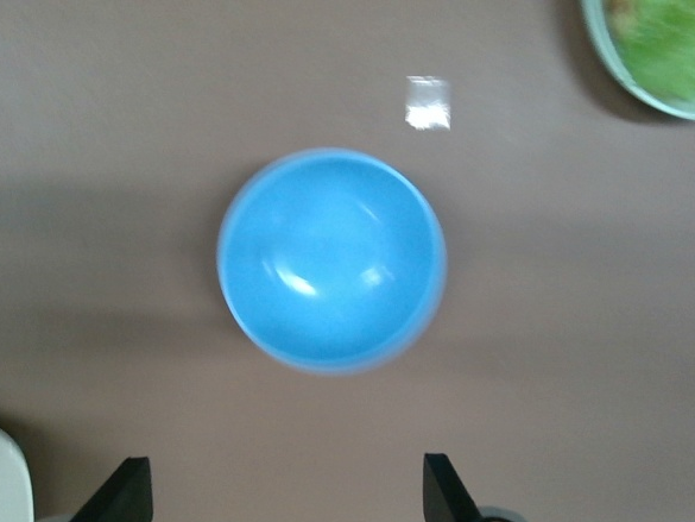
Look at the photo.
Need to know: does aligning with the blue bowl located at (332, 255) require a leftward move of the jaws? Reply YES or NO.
NO.
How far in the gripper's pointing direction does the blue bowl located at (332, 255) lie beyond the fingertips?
16.0cm.
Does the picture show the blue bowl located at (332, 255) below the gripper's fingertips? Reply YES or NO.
NO.
